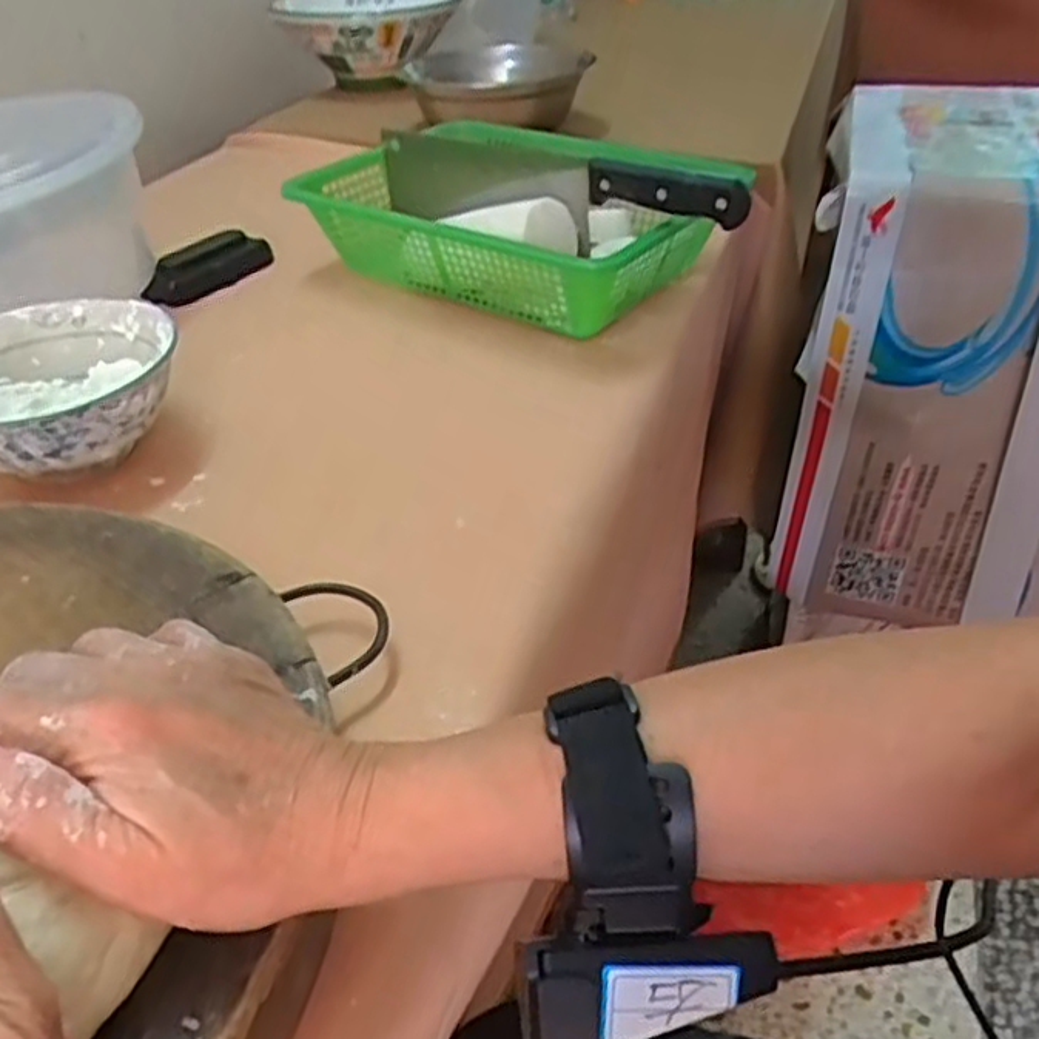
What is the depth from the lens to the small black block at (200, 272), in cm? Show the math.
Edge pixels: (142, 297), (269, 244)
True size across the line of sight ≈ 11.2 cm
Apparent size = √((269 - 142)² + (297 - 244)²) = 138 px
Focal length ≈ 940 px
Depth = focal length × true size / apparent size = 940 × 11.2 / 138 = 76.3 cm
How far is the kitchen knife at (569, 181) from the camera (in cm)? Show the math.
Edge pixels: (386, 171), (741, 224)
True size across the line of sight ≈ 25.9 cm
Apparent size = √((741 - 386)² + (224 - 171)²) = 359 px
Depth = focal length × true size / apparent size = 940 × 25.9 / 359 = 67.8 cm
